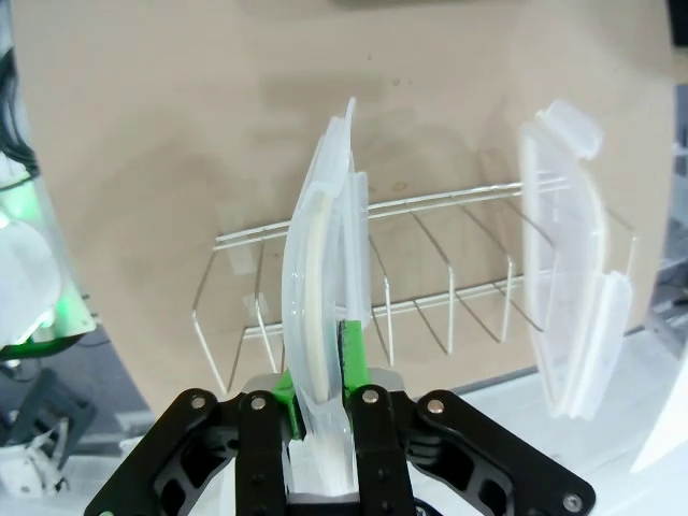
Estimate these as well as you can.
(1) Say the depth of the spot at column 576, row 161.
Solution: Roughly 159 millimetres
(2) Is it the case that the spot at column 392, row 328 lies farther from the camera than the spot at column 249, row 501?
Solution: Yes
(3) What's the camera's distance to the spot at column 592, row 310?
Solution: Roughly 165 millimetres
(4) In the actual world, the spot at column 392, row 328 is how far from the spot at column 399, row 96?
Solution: Roughly 197 millimetres
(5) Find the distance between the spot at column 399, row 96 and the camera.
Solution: Roughly 259 millimetres
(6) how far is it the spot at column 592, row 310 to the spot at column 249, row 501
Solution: Roughly 173 millimetres
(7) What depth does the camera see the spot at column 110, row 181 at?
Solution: Roughly 262 millimetres
